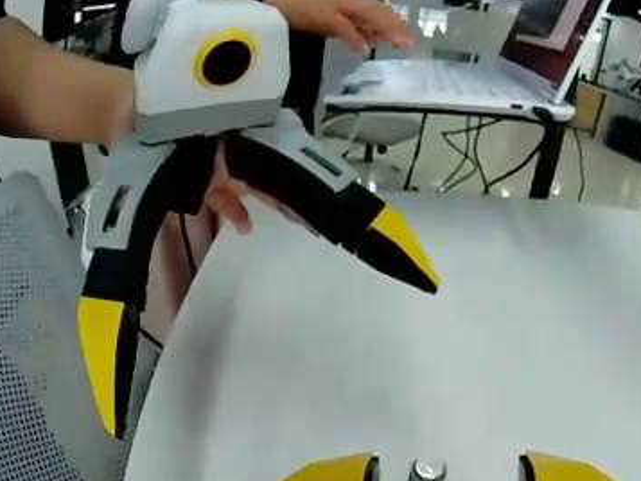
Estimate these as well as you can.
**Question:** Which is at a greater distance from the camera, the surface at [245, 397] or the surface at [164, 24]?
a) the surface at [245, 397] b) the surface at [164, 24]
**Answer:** a

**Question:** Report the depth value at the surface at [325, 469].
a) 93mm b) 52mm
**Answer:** a

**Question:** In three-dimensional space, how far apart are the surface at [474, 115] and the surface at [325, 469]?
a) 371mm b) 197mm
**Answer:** a

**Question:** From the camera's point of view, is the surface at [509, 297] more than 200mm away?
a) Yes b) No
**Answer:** a

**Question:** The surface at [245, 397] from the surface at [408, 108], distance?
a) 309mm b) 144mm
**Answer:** a

